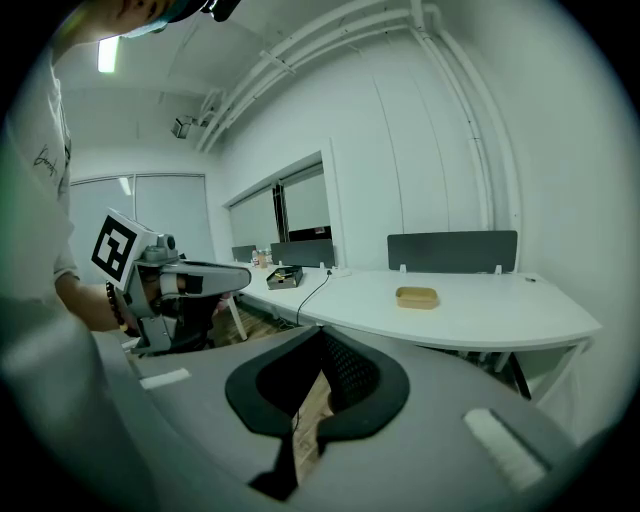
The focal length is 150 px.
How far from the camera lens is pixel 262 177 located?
64.97 inches

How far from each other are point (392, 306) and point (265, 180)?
1.838 meters

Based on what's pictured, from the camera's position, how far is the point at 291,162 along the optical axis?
1355mm

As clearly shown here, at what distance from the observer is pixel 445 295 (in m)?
0.559

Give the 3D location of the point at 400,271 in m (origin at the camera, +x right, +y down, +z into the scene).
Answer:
(0.515, 0.120, 0.915)

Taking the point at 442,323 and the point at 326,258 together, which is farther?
the point at 326,258

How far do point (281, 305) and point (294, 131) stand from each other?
1.596 meters

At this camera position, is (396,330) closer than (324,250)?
Yes

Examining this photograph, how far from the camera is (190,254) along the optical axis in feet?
6.665

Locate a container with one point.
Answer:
(417, 297)

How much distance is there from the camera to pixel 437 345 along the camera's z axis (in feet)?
1.166

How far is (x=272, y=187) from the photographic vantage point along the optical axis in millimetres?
1782

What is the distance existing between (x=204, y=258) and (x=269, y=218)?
1.449 metres

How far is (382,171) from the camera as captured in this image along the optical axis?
0.954 meters

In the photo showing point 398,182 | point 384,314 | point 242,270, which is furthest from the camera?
point 398,182

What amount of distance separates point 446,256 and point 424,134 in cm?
81.3

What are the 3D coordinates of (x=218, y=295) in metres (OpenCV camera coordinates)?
(-0.139, 0.057, 0.177)

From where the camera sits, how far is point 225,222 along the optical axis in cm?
247.5
